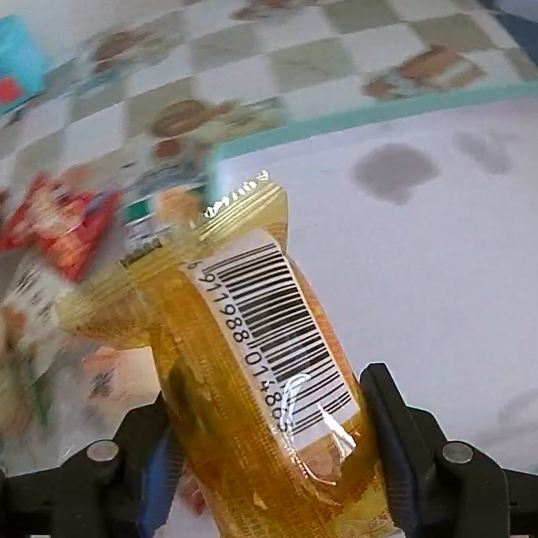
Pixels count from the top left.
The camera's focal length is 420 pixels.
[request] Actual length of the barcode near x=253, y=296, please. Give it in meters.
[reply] ~0.047 m
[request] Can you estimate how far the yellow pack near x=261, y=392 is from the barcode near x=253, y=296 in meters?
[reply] ~0.021 m
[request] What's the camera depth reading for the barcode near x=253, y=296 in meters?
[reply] ~0.092 m
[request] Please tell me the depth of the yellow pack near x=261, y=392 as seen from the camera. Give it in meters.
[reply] ~0.083 m
